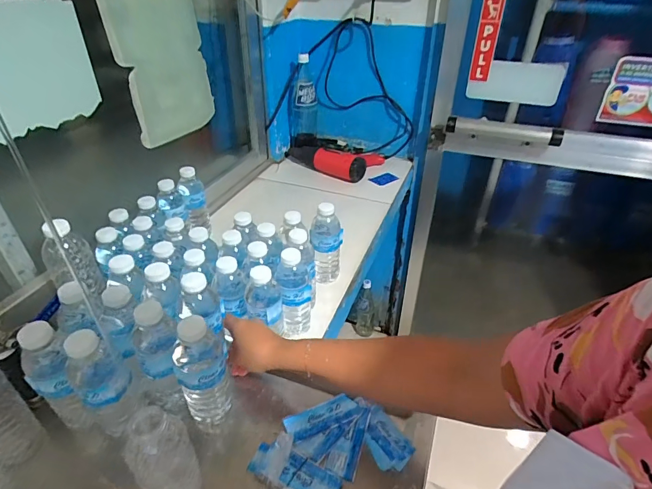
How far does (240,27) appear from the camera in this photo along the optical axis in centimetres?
107.1

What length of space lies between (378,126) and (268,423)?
38.40 inches

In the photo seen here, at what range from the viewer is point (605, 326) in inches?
10.29

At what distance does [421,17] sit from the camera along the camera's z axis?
1122 millimetres

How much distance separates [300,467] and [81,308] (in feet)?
1.106

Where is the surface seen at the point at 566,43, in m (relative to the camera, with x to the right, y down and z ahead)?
(1.031, -0.861, 1.684)

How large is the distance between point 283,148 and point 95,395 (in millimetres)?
944

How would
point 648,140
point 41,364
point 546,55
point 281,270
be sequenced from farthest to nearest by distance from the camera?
point 546,55
point 648,140
point 281,270
point 41,364

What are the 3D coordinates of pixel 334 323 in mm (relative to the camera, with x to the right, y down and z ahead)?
(16, 149, 742)

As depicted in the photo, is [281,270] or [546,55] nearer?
[281,270]

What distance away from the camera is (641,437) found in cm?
20.4

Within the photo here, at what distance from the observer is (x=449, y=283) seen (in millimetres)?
2181

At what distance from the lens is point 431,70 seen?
1.097m

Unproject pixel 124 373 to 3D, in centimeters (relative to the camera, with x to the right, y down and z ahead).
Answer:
(-23.8, 15.2, 46.5)

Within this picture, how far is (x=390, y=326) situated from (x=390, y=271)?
28.5 centimetres

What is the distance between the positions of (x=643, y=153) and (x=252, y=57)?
107.8 cm

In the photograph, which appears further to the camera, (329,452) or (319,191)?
(319,191)

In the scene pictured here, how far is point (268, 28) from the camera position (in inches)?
42.04

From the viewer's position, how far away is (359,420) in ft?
1.744

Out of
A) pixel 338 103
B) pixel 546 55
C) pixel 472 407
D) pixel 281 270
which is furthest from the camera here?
pixel 546 55

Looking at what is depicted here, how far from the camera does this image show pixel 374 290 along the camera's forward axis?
1622 millimetres

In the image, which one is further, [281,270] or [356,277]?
[356,277]

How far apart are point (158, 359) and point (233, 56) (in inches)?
36.06
